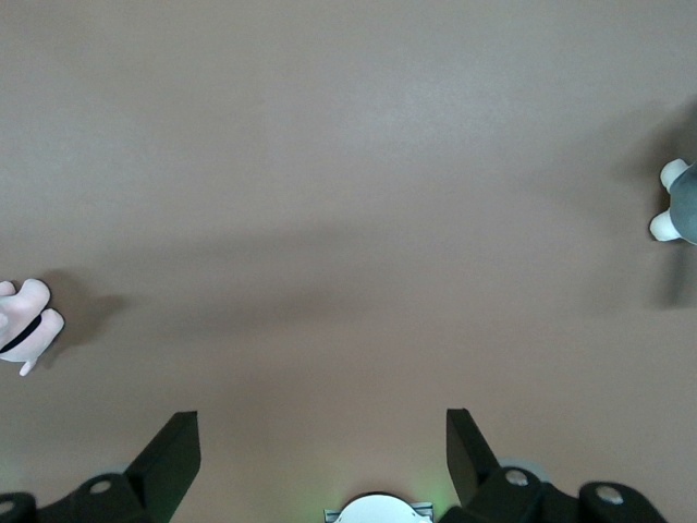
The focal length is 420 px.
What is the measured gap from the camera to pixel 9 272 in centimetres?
63.9

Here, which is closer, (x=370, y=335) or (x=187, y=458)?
(x=187, y=458)

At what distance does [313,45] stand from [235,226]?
0.879ft

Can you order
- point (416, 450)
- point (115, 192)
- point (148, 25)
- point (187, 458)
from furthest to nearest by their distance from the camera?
point (416, 450), point (115, 192), point (148, 25), point (187, 458)

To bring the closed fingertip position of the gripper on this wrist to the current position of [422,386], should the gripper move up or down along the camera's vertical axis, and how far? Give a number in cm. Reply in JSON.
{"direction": "down", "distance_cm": 13.4}

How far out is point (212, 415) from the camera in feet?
2.253

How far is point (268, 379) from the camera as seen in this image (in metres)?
0.668

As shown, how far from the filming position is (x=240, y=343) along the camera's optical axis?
65.5 cm

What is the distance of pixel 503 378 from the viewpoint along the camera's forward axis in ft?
2.150

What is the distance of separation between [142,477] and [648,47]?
27.55 inches

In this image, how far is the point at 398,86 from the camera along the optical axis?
0.561 m

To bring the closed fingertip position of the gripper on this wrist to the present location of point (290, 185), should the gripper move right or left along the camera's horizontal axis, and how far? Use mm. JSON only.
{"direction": "left", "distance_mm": 75}

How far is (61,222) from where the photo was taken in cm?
61.9

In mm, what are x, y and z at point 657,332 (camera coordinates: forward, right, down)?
(630, 462, 105)

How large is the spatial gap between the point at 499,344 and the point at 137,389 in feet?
1.902

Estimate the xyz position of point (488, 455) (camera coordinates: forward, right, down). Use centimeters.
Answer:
(11.6, 3.8, 5.4)

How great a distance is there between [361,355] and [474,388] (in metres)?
0.186

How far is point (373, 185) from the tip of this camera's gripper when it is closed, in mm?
463

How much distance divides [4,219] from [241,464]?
0.529m

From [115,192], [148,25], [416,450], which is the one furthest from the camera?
[416,450]

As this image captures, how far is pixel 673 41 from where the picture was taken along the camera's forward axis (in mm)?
537

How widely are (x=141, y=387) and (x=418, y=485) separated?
19.19 inches

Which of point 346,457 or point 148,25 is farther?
point 346,457

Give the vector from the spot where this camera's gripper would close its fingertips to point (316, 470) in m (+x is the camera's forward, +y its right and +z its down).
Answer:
(0.542, -0.048, 0.288)

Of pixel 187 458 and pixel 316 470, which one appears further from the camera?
pixel 316 470

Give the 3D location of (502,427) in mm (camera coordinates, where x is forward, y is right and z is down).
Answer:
(675, 244, 265)

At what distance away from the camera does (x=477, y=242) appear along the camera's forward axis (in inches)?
23.90
